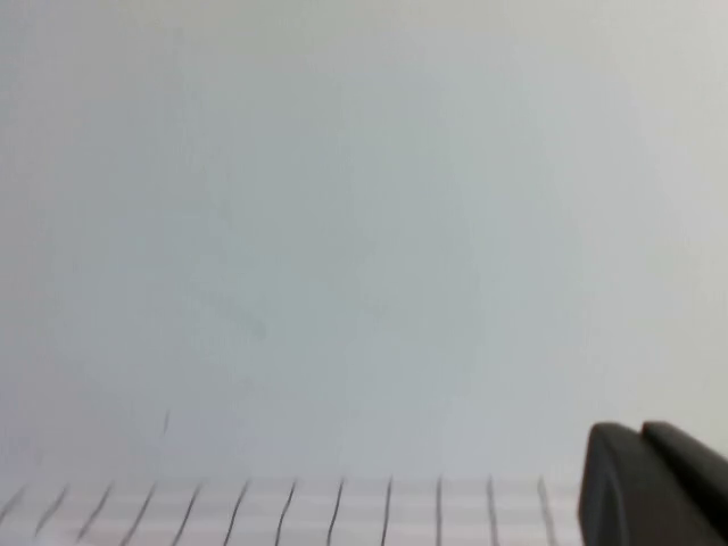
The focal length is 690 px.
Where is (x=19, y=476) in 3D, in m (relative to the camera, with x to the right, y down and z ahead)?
(-0.349, 0.192, 0.712)

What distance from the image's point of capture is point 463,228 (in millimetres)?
570

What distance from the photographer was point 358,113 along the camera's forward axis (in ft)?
1.80

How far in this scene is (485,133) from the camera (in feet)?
1.79

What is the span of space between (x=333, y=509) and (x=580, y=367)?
0.26m

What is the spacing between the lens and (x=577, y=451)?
25.02 inches

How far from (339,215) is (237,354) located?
6.50 inches

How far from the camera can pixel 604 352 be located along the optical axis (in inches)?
23.50

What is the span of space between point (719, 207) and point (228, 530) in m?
0.50

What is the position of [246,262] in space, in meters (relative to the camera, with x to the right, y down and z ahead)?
(-0.102, -0.023, 0.606)

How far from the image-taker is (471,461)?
0.65 metres

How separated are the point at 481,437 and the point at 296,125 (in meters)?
0.33

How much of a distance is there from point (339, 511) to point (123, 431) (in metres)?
0.23

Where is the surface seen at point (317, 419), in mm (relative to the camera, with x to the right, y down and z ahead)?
(-41, 123, 648)

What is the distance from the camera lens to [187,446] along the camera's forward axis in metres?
0.68

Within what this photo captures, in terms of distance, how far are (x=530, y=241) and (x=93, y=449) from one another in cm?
47.2

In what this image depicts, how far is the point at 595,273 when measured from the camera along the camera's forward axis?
574 millimetres

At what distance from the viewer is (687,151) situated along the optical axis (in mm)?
536
